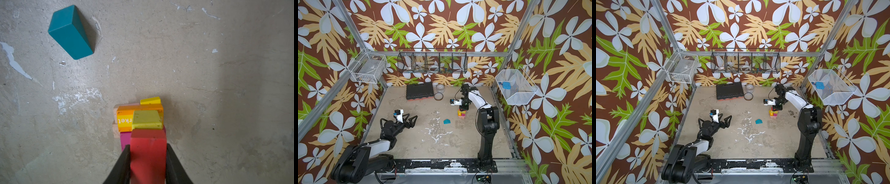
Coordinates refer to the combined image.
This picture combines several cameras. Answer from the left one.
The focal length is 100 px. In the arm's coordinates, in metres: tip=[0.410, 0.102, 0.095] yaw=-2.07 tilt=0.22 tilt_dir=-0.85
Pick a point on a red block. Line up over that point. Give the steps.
Red block: pixel (147, 151)
Spot straight below the gripper: (145, 150)
Gap right in the picture ≈ 0.000 m
Gap up in the picture ≈ 0.012 m
Picture right, in the arm's axes = (cos(yaw), sin(yaw)) = (cos(-2.07), sin(-2.07)) = (-0.479, -0.878)
Picture up, in the arm's axes = (-sin(yaw), cos(yaw)) = (0.878, -0.479)
Move = gap right × picture right + gap up × picture up = 0.000 × (-0.479, -0.878) + 0.012 × (0.878, -0.479) = (0.011, -0.006) m
Target = tip + move = (0.410, 0.102) + (0.011, -0.006) = (0.421, 0.096) m
Distance to move = √(0.011² + (-0.006)²) = 0.013 m
Lined up before the move (within 0.02 m)? 0.013 < 0.02, so yes
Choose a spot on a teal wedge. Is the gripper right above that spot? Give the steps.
Teal wedge: pixel (70, 33)
Spot straight below the gripper: (145, 150)
Gap right in the picture ≈ -0.084 m
Gap up in the picture ≈ 0.104 m
Picture right, in the arm's axes = (cos(yaw), sin(yaw)) = (cos(-2.07), sin(-2.07)) = (-0.479, -0.878)
Picture up, in the arm's axes = (-sin(yaw), cos(yaw)) = (0.878, -0.479)
Move = gap right × picture right + gap up × picture up = -0.084 × (-0.479, -0.878) + 0.104 × (0.878, -0.479) = (0.132, 0.024) m
Target = tip + move = (0.410, 0.102) + (0.132, 0.024) = (0.542, 0.126) m
Distance to move = √(0.132² + 0.024²) = 0.134 m
Lined up (within 0.02 m)? 0.134 ≥ 0.02, so no
